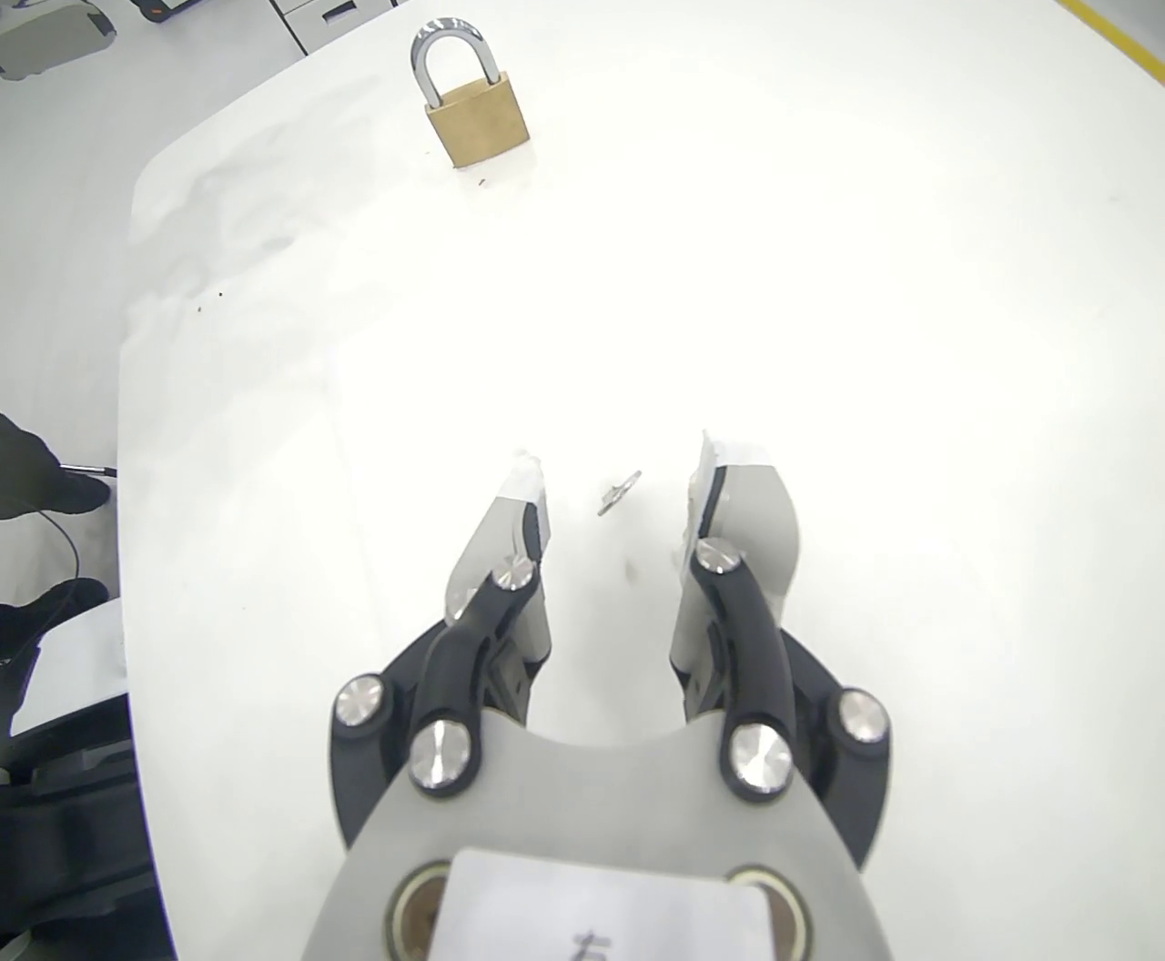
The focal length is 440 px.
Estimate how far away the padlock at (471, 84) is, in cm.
21.5
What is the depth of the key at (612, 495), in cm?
16.4
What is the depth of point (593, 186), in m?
0.212
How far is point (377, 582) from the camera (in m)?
0.177
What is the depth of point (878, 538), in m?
0.141
